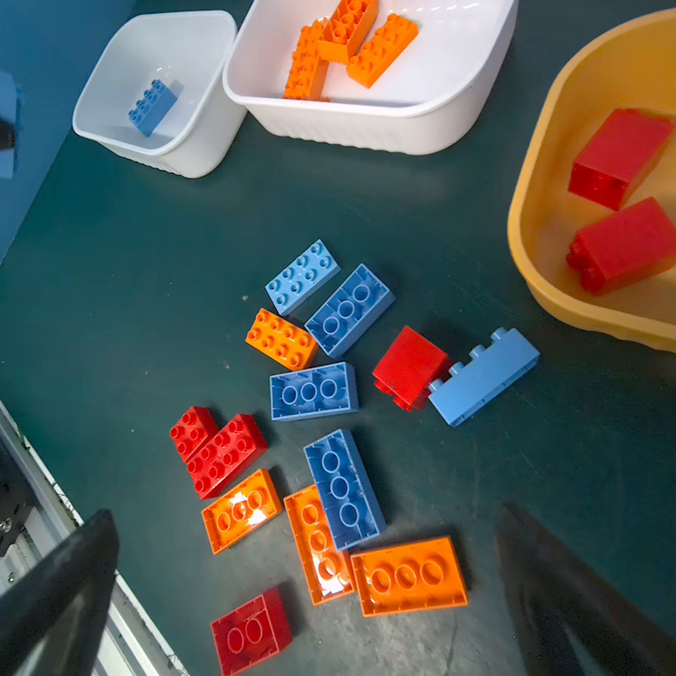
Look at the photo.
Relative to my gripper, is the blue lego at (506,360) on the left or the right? Right
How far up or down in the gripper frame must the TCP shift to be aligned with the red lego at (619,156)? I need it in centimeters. Up: 7.1 centimeters
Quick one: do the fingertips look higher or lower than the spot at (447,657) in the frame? Higher
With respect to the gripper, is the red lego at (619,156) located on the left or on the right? Right
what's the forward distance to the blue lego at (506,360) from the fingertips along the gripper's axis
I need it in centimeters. 13.2 centimeters
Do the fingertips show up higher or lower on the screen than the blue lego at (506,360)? Lower
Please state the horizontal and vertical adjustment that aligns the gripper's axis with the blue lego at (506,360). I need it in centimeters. Right: 12.6 centimeters, down: 3.1 centimeters
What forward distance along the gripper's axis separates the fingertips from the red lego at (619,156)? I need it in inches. 7.2 inches
